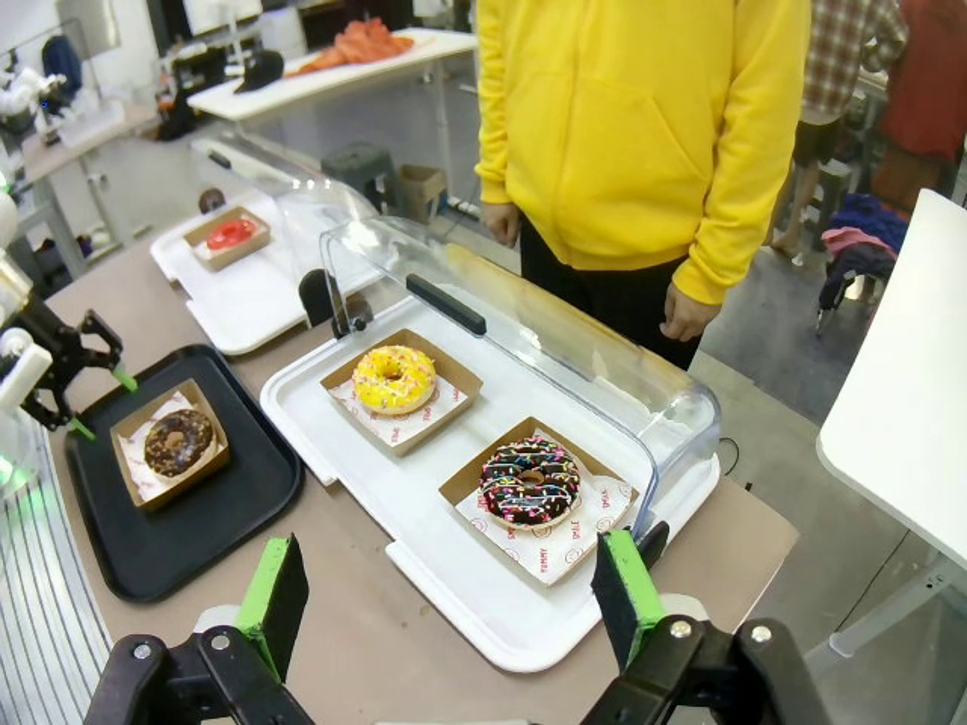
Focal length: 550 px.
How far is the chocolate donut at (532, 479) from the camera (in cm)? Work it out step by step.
True size: about 9.0 cm
Edges: (484, 498), (576, 469)
Apparent size = sqrt((576 - 484)^2 + (498 - 469)^2) = 96 px
Depth = focal length * true size / apparent size = 550 * 9.0 / 96 = 51.6 cm
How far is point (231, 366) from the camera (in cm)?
68.6
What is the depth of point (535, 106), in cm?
67.1
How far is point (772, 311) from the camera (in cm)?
199.8
